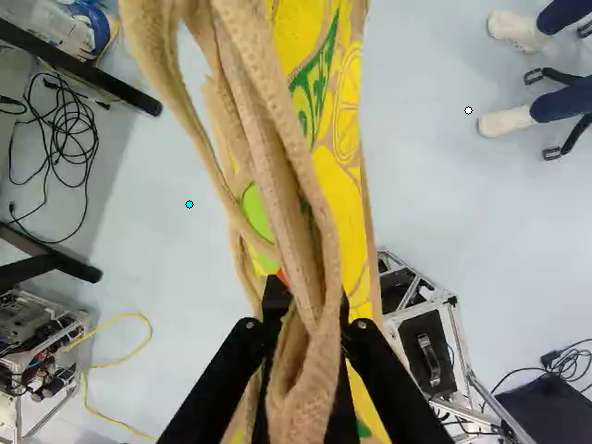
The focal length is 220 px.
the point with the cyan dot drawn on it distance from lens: 42 in
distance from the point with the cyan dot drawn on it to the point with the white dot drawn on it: 55 in
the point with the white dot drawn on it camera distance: 40 in
